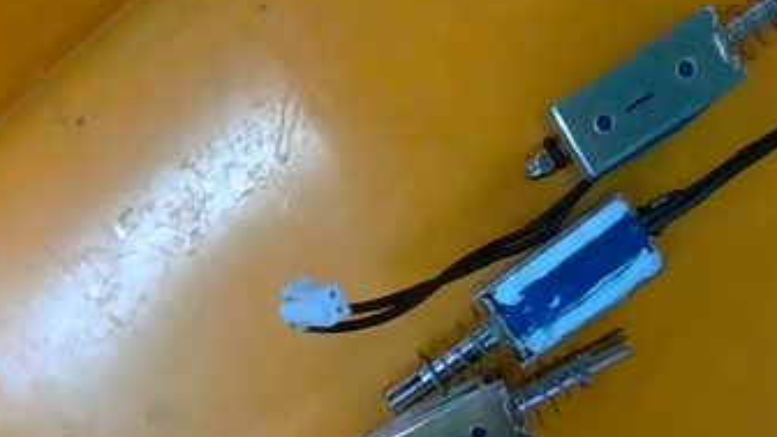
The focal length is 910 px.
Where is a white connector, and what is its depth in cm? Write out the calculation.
Position in the image: (306, 299)
Opposite edges: (280, 302), (345, 302)
Apparent size = 345 - 280 = 65 px
Physical size ≈ 1.2 cm
Distance = focal length × physical size / apparent size = 910 × 1.2 / 65 = 16.8 cm
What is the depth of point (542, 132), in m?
0.16
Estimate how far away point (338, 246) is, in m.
0.17
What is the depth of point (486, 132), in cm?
16.0
